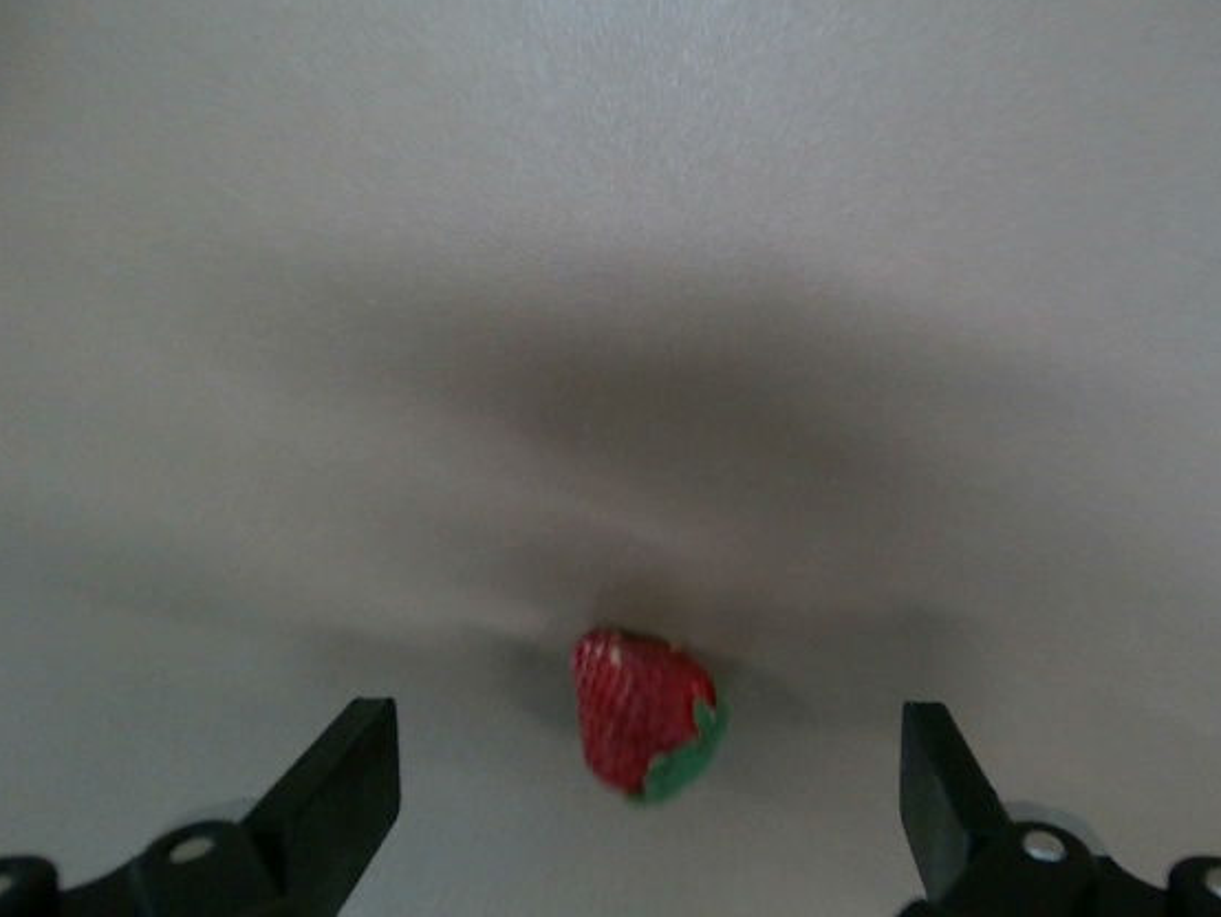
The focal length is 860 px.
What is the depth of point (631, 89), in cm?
16.2
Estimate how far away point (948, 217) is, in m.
0.169
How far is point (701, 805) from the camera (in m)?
0.202
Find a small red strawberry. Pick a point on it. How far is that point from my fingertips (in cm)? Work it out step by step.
Where the fingertips would meet: at (652, 720), depth ~ 16.4 cm
Small red strawberry: at (651, 708), depth ~ 17.8 cm
Forward = object depth - fingertip depth = 17.8 - 16.4 = 1.4 cm
Right of the fingertips ~ -0.1 cm
Down from the fingertips ~ 0.3 cm
Total distance = sqrt(forward**2 + right**2 + down**2) = sqrt(1.4**2 + (-0.1)**2 + 0.3**2) = 1.4 cm
